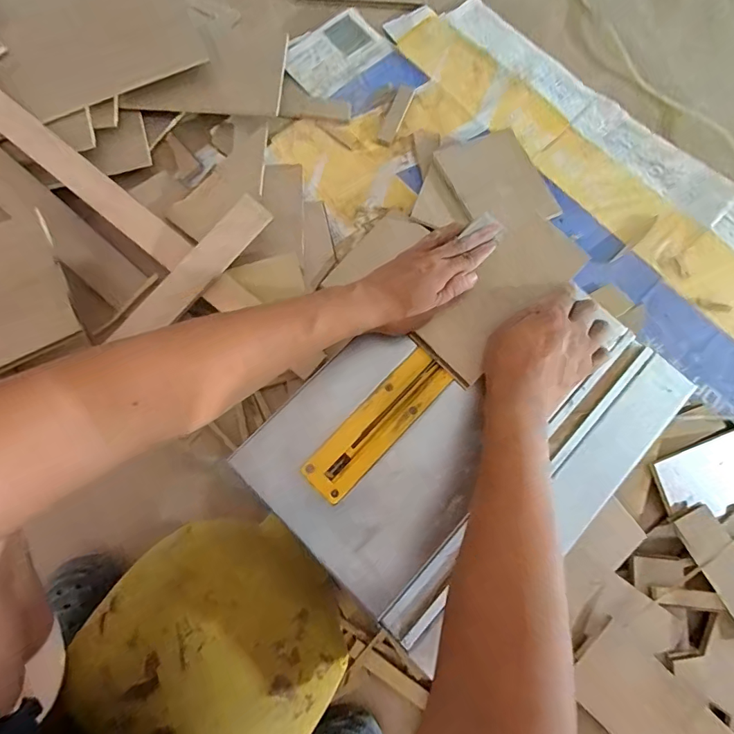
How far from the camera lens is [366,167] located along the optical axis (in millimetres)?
804

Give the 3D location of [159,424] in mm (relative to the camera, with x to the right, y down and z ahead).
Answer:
(-152, 42, 310)

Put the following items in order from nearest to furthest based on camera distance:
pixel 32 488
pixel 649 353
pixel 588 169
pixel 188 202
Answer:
1. pixel 32 488
2. pixel 649 353
3. pixel 188 202
4. pixel 588 169

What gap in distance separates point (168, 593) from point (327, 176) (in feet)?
2.297

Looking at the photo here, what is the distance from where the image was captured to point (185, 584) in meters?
0.415

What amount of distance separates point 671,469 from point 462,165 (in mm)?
617

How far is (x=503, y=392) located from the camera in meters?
0.383

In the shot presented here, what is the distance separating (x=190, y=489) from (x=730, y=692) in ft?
2.706

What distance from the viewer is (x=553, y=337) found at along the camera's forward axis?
15.50 inches

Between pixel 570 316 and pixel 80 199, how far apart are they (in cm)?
78.2

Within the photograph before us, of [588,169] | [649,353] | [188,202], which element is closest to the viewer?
[649,353]

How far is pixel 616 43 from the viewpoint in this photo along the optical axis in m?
0.883

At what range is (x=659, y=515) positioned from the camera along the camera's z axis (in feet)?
2.118

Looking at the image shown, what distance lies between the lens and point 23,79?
2.471 ft

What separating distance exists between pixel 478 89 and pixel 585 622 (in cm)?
94.1

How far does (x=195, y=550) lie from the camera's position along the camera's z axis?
0.431 metres

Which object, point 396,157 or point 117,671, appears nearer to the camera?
point 117,671

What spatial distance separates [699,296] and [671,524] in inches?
15.69

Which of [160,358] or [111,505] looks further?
[111,505]

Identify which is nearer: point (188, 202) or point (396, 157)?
point (188, 202)

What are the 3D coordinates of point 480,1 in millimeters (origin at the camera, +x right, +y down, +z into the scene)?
(234, -755, 877)

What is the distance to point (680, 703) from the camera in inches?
21.86

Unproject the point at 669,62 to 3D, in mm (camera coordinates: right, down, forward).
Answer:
(626, -630, 877)
